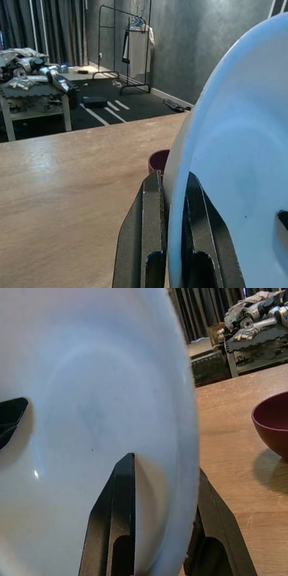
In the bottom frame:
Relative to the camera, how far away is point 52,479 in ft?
0.46

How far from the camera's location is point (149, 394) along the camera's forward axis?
0.09m

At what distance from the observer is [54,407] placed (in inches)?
5.16

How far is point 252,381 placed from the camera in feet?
1.86

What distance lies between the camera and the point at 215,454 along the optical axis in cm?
38.3

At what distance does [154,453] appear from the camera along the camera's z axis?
9.3cm

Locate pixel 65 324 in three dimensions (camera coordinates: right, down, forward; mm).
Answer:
(-36, -49, 108)

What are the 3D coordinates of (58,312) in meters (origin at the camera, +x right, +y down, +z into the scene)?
(-0.039, -0.054, 0.106)

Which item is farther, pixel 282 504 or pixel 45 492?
pixel 282 504

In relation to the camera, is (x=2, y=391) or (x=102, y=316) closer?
(x=102, y=316)

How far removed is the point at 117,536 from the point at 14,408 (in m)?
0.11

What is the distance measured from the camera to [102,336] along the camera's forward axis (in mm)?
100

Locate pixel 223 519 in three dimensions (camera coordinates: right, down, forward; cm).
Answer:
(2.3, 2.6, 7.3)

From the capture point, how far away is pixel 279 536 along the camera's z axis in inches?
9.52

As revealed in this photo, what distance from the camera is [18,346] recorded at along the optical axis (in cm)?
12.3

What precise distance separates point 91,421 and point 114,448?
0.02 meters

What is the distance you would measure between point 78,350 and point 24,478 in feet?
0.28

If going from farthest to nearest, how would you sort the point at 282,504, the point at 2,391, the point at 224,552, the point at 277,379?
the point at 277,379 > the point at 282,504 > the point at 2,391 > the point at 224,552

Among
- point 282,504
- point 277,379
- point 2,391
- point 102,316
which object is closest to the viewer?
point 102,316

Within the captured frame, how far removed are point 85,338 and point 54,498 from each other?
0.294ft

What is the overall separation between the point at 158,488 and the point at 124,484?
1.7 cm

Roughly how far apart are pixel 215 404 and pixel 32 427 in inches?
17.70

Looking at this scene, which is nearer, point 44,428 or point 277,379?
point 44,428
